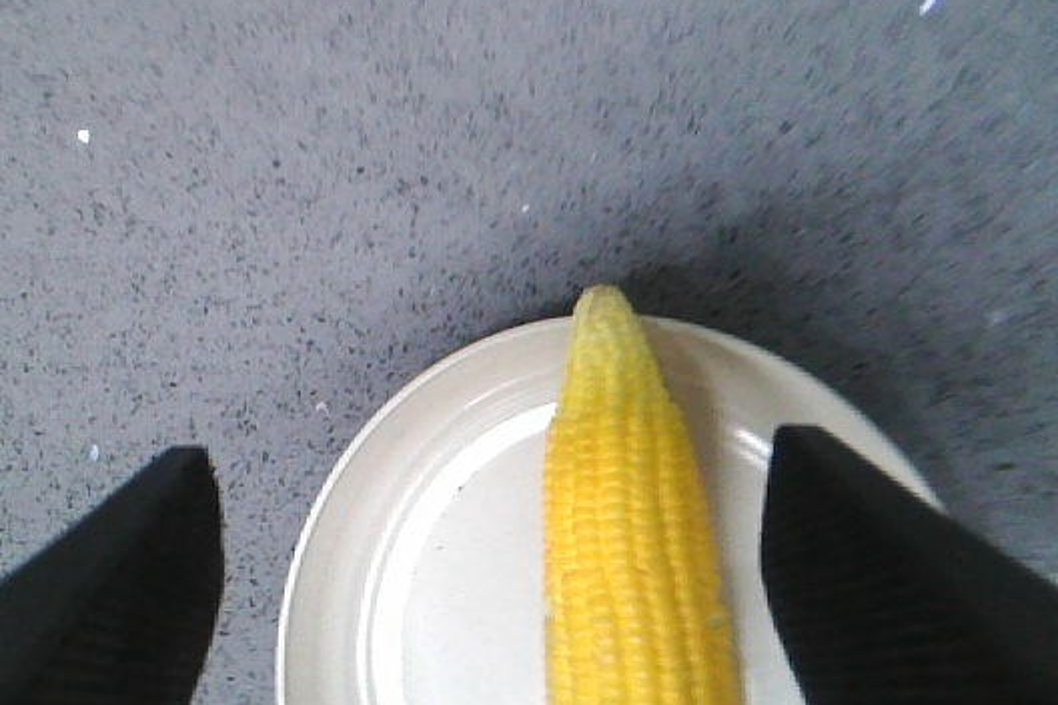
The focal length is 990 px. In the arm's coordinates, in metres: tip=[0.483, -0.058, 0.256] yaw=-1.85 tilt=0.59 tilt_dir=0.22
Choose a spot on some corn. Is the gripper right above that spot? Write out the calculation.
Corn: pixel (644, 683)
Spot straight below the gripper: (649, 443)
Offset right in the image ≈ -0.001 m
Offset up in the image ≈ -0.058 m
Image right, in the arm's axes = (cos(yaw), sin(yaw)) = (cos(-1.85), sin(-1.85)) = (-0.276, -0.961)
Image up, in the arm's axes = (-sin(yaw), cos(yaw)) = (0.961, -0.276)
Move = offset right * image right + offset up * image up = -0.001 * (-0.276, -0.961) + (-0.058) * (0.961, -0.276) = (-0.055, 0.017) m
Goal = tip + move = (0.483, -0.058) + (-0.055, 0.017) = (0.428, -0.041) m
Length of the move = sqrt((-0.055)^2 + 0.017^2) = 0.058 m
Lined up (within 0.02 m)? 0.058 >= 0.02, so no
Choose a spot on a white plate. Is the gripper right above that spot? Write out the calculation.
White plate: pixel (413, 609)
Spot straight below the gripper: (649, 443)
Offset right in the image ≈ -0.079 m
Offset up in the image ≈ -0.055 m
Image right, in the arm's axes = (cos(yaw), sin(yaw)) = (cos(-1.85), sin(-1.85)) = (-0.276, -0.961)
Image up, in the arm's axes = (-sin(yaw), cos(yaw)) = (0.961, -0.276)
Move = offset right * image right + offset up * image up = -0.079 * (-0.276, -0.961) + (-0.055) * (0.961, -0.276) = (-0.031, 0.091) m
Goal = tip + move = (0.483, -0.058) + (-0.031, 0.091) = (0.452, 0.033) m
Length of the move = sqrt((-0.031)^2 + 0.091^2) = 0.096 m
Lined up (within 0.02 m)? 0.096 >= 0.02, so no
